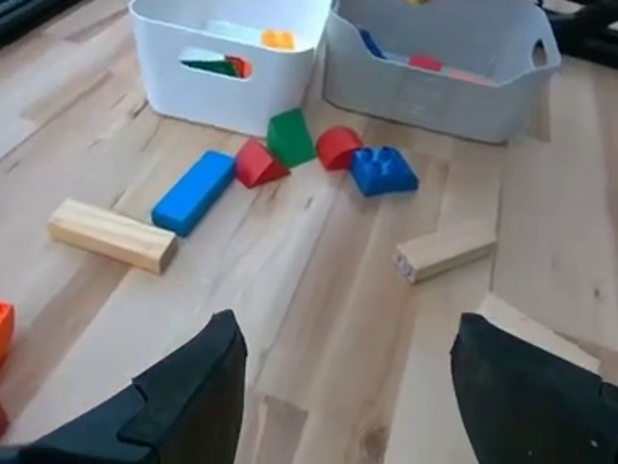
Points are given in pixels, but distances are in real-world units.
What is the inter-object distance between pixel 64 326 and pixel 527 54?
0.468 metres

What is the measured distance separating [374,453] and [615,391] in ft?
0.707

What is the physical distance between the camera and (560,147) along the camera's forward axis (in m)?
0.503

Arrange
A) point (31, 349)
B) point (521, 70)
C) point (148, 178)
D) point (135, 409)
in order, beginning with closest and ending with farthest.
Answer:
point (135, 409), point (31, 349), point (148, 178), point (521, 70)

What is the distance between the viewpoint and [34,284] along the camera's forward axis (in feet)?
0.995

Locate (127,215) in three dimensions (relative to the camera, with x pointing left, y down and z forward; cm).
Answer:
(12.2, -1.1, 35.2)

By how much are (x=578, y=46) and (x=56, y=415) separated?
673 mm

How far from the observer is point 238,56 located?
379mm

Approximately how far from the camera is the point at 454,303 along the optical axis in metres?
0.346

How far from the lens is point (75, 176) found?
0.371 m

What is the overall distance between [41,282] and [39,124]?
0.158 meters

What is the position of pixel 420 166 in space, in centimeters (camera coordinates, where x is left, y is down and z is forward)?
(-9.2, -5.4, 44.4)

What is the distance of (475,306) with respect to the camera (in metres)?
0.346

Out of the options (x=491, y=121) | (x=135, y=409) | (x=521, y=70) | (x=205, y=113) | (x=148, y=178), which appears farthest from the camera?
(x=521, y=70)

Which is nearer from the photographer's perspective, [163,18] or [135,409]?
[135,409]

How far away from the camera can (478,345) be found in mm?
90

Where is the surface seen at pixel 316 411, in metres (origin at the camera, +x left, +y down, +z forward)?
(-0.004, 0.095, 0.277)

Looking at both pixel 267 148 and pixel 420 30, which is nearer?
pixel 267 148

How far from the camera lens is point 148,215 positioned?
1.166ft

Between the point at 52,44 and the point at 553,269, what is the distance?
0.470m

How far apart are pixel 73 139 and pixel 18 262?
124 mm

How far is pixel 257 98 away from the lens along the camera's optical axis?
404 millimetres
